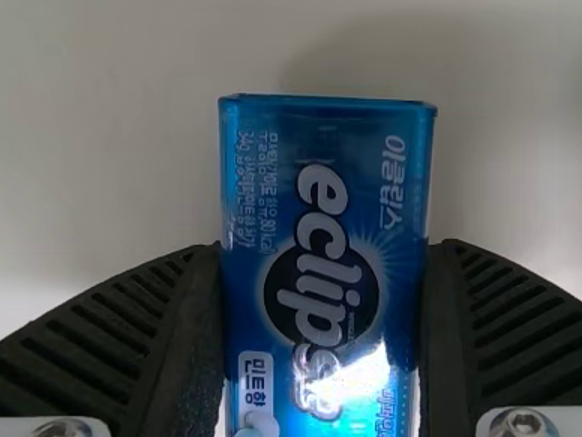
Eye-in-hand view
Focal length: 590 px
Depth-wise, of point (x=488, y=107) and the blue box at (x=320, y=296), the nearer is the blue box at (x=320, y=296).
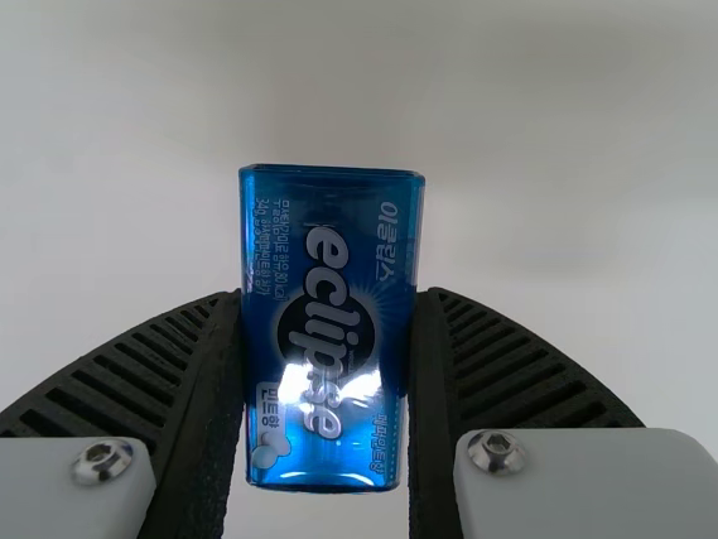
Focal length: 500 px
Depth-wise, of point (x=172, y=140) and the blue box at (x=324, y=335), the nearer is the blue box at (x=324, y=335).
